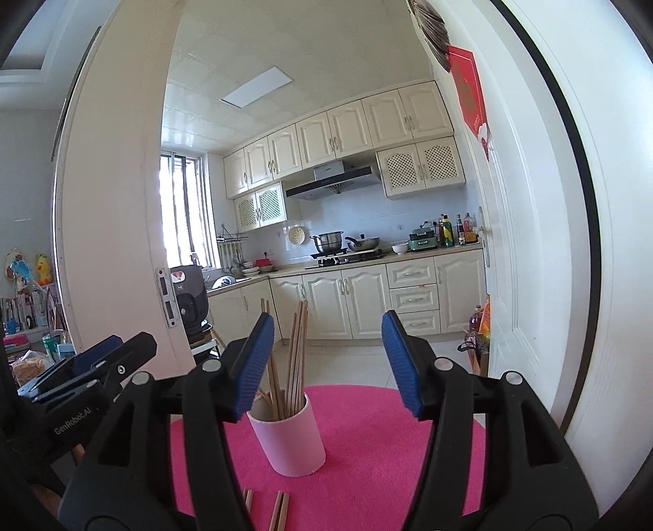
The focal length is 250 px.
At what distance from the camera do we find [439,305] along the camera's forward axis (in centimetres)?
191.0

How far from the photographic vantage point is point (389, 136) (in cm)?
207.6

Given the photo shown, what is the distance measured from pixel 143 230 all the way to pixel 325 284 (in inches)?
76.04

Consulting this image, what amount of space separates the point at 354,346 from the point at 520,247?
2047 millimetres

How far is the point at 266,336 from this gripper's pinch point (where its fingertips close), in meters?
0.038

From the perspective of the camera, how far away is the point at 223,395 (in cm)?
6.5

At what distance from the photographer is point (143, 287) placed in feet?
1.479

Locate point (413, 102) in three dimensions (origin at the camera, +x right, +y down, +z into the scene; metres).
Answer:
(0.779, -1.368, 1.928)

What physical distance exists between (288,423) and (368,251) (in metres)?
2.141

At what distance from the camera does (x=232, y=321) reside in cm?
200.8

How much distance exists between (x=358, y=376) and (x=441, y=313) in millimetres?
854

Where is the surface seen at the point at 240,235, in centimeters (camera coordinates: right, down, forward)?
(-112.0, -20.3, 307.1)

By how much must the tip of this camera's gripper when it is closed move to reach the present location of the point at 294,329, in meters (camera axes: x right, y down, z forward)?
(-0.050, 0.073, 0.212)

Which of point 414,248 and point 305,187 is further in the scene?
point 305,187

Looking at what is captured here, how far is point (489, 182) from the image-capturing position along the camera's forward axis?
0.684 meters

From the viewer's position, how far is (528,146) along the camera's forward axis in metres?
0.292

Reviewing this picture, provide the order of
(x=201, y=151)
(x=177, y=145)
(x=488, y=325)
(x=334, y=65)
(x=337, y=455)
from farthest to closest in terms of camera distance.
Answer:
(x=201, y=151) > (x=177, y=145) > (x=334, y=65) > (x=488, y=325) > (x=337, y=455)

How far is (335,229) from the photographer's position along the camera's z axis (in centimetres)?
275.8

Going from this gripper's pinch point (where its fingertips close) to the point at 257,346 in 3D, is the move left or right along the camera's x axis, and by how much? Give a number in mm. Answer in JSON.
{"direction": "left", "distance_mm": 29}

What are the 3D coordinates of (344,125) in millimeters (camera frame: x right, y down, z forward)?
(154, -1223, 2229)

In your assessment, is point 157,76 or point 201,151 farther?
point 201,151

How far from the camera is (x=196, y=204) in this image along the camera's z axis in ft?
8.757

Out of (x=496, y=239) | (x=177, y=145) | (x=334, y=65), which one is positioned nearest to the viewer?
(x=496, y=239)

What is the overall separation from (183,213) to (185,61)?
1.745 meters

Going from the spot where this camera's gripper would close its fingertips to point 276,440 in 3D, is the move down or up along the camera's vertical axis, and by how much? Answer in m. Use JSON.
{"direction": "down", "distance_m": 0.184}

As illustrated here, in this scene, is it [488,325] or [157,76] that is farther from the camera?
[488,325]

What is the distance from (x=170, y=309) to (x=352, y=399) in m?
0.461
